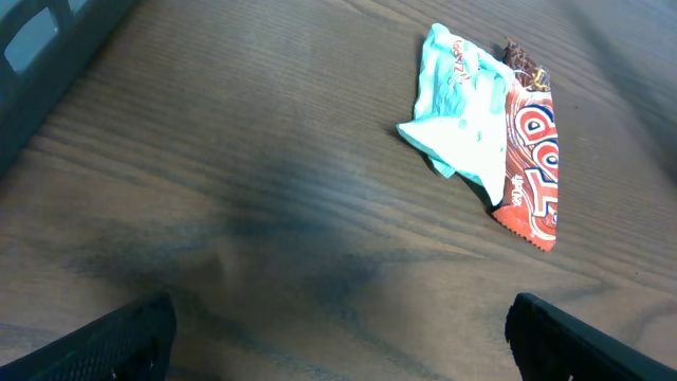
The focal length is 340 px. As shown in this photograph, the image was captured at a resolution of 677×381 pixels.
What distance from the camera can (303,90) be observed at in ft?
0.732

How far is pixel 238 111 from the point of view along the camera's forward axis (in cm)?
20.3

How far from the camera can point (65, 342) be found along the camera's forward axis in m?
0.064

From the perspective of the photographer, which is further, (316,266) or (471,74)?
(471,74)

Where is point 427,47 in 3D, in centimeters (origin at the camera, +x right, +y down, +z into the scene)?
(6.5, -10.8, 25.7)

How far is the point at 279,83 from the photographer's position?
22.0 cm

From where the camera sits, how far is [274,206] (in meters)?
0.188

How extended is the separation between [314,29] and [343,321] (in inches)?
7.80

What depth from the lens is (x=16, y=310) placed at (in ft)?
0.451

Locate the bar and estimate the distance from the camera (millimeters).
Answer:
(531,159), 241 millimeters

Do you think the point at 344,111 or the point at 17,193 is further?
the point at 344,111

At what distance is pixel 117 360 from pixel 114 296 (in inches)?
3.64

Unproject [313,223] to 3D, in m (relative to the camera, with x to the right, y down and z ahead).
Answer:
(-0.015, 0.018, 0.192)

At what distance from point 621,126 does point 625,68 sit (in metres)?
0.093

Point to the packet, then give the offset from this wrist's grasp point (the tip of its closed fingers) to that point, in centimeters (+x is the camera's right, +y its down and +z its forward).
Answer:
(462, 116), offset (7.7, -8.1, 12.0)

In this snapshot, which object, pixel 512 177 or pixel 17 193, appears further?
pixel 512 177

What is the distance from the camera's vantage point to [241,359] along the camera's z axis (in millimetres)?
156

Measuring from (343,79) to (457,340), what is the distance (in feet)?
0.586

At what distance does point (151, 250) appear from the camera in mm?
161
